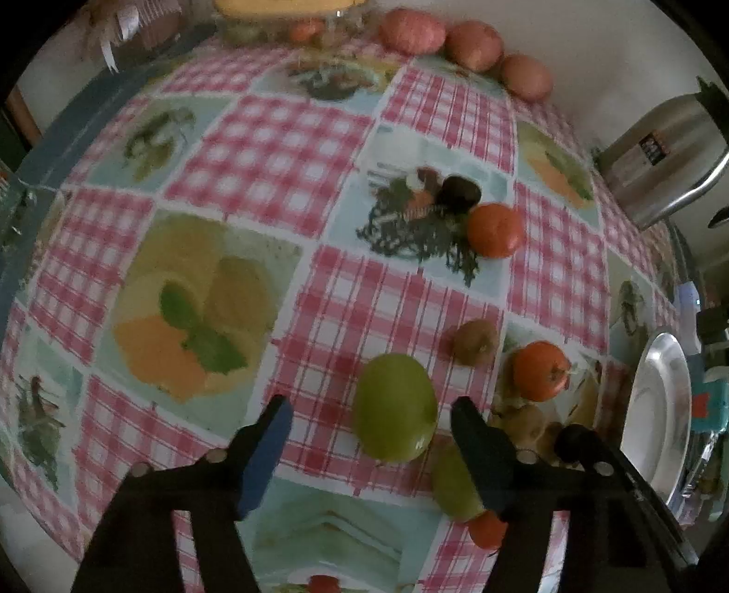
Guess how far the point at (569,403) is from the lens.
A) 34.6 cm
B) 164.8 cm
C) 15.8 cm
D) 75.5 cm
C) 15.8 cm
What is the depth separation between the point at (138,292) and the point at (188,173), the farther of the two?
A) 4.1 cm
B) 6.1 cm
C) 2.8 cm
C) 2.8 cm
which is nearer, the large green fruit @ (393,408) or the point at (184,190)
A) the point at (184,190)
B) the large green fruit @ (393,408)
B) the large green fruit @ (393,408)
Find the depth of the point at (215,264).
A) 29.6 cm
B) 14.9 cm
B) 14.9 cm
